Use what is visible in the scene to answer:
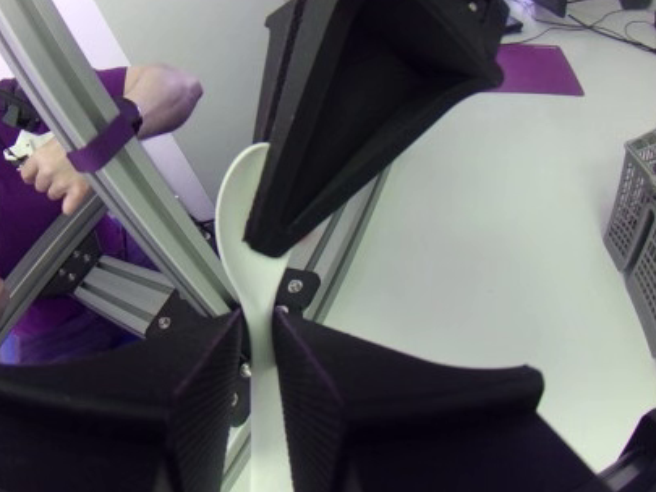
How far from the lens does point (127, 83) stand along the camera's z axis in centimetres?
48.3

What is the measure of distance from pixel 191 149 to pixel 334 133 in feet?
4.575

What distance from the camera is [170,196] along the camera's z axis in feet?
0.671

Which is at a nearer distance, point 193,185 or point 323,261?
point 323,261

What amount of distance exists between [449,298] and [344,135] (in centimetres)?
28.1

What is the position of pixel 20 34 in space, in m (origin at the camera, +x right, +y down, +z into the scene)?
(-0.137, -0.098, 0.103)

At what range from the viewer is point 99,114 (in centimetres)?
15.3

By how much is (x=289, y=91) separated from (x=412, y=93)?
3.8cm

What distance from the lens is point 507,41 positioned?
0.687m

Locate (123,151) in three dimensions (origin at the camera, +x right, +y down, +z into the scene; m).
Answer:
(-0.108, -0.051, 0.171)

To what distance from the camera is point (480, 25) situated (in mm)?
77

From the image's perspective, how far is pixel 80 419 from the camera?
0.034m

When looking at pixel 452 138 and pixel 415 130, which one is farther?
pixel 452 138

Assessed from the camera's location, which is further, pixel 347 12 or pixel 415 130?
pixel 415 130

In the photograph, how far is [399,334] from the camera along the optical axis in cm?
33.0

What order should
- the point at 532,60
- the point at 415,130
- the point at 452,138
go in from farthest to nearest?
the point at 532,60, the point at 452,138, the point at 415,130

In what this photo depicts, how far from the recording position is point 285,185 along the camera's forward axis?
0.091 meters

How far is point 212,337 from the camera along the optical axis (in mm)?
70

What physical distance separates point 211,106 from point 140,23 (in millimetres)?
413

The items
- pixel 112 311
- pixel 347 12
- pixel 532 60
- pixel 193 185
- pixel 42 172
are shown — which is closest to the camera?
pixel 347 12

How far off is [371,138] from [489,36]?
45 millimetres

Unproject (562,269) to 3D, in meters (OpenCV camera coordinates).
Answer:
(0.240, 0.027, 0.317)

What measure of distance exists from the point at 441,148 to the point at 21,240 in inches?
28.05
